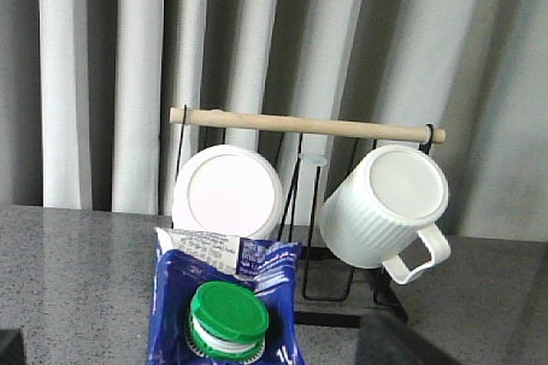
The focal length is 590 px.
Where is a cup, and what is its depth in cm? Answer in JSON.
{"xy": [392, 198], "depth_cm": 46.6}
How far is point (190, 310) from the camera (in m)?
0.218
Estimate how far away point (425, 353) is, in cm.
9.1
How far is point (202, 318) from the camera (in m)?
0.213
